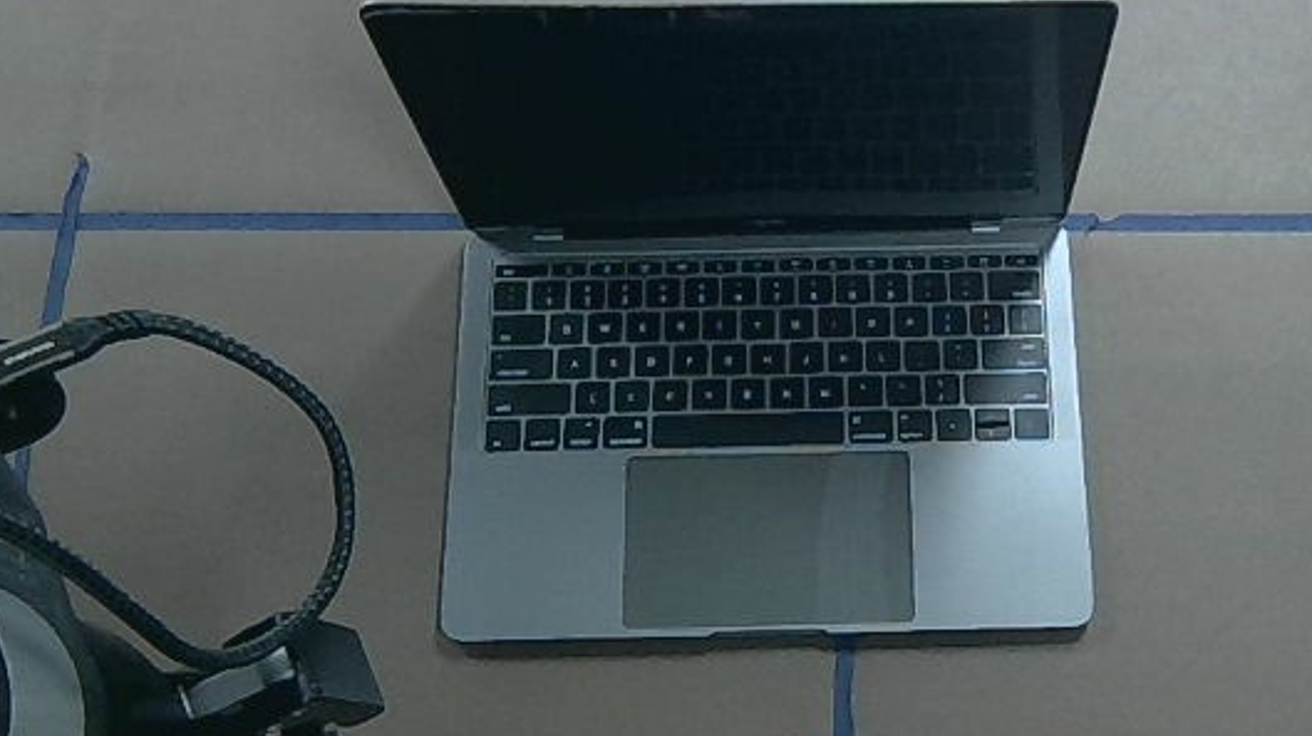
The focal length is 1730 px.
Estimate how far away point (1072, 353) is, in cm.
86.2
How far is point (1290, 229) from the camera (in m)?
0.897
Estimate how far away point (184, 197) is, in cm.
90.0
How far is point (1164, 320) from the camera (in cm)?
88.5
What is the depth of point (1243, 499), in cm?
84.9
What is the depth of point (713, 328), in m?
0.863
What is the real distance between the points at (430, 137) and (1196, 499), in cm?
43.4
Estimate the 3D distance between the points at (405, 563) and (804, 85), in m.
0.316
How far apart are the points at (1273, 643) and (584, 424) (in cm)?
34.9
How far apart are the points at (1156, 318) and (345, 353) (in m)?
0.409
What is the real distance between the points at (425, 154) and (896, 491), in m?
0.303
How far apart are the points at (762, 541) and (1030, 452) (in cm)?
13.7
